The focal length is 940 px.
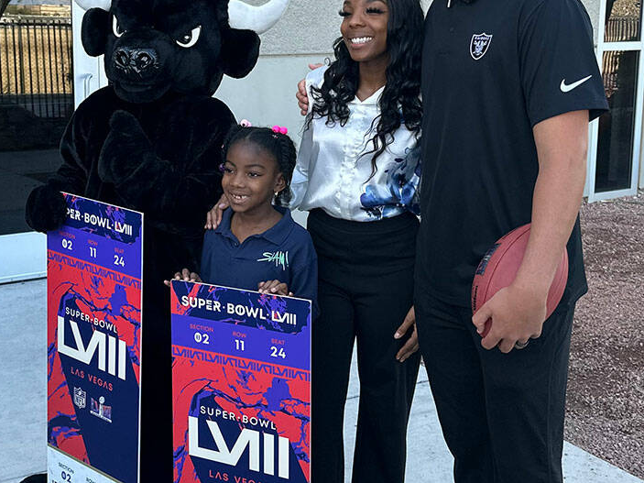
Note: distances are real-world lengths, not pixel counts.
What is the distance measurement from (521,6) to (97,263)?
4.37 feet

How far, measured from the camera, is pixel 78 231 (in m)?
2.64

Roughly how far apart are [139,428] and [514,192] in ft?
3.96

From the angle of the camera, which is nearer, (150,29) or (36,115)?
(150,29)

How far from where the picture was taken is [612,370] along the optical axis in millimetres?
4715

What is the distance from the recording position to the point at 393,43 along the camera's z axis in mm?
2382

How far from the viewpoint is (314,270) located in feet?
8.01

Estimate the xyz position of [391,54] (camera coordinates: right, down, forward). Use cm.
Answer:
(18, -48, 239)

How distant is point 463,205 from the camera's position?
216 centimetres

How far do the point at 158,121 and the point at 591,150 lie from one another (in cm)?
665

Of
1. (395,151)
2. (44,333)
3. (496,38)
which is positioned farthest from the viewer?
(44,333)

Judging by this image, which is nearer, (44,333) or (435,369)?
(435,369)

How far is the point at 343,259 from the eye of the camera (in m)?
2.45

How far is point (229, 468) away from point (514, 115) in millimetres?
1153

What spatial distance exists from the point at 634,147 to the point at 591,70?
24.9 ft

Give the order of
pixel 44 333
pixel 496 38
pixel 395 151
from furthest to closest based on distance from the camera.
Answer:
pixel 44 333
pixel 395 151
pixel 496 38

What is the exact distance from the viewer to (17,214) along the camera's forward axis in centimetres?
575

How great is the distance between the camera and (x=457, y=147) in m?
2.14

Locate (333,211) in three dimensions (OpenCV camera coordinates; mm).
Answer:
(32, -79, 2455)

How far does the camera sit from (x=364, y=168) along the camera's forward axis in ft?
7.95

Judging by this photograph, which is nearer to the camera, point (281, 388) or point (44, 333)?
point (281, 388)

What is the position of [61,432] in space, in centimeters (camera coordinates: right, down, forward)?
(-76, 56, 282)

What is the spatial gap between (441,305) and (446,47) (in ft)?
2.02
